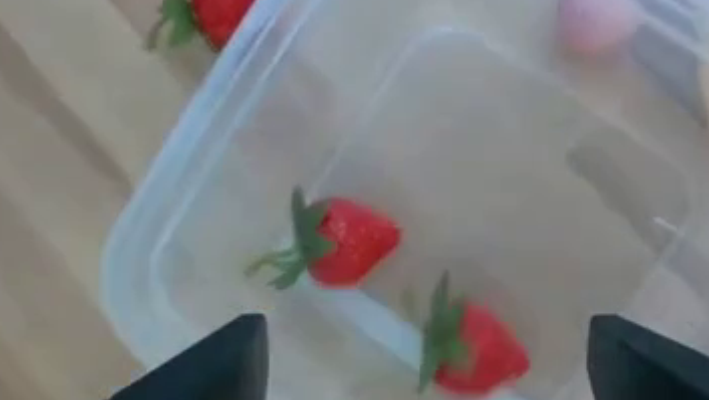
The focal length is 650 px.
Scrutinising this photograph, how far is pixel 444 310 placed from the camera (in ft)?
0.78

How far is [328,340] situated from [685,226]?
136 mm

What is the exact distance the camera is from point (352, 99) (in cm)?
25.4

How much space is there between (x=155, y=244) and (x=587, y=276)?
14.6 cm

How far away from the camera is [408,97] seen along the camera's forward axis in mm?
249

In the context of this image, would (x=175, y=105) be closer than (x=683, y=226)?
No

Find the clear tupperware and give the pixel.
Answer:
[248,173]

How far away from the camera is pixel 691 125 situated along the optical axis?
0.734 feet

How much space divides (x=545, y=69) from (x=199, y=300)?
160mm

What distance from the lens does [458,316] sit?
226 millimetres

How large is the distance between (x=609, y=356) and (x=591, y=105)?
0.505ft

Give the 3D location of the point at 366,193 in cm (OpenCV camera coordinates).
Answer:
(0.5, -0.2, 25.0)

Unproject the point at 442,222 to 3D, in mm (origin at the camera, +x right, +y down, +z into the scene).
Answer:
(33, 8, 243)

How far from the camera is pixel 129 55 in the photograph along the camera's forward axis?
27.9 centimetres

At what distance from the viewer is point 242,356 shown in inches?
3.46

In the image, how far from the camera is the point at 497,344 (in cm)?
21.1

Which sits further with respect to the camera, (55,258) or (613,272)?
(55,258)
